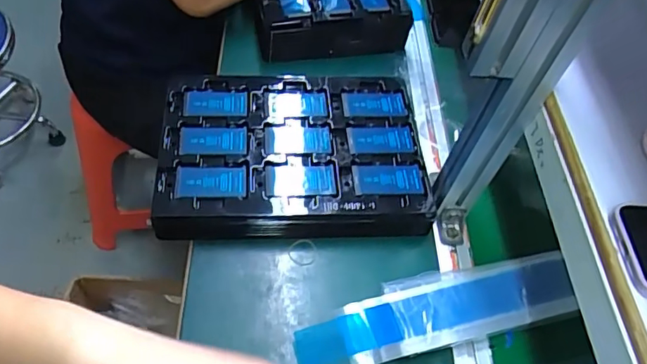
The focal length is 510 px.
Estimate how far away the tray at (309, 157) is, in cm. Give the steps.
Edges: (156, 166), (425, 166)
Physical span ≈ 35.0 cm
Span in the image = 425 − 156 = 269 px
Distance = focal length × physical span ÷ span in the image = 510 × 35.0 ÷ 269 = 66.4 cm
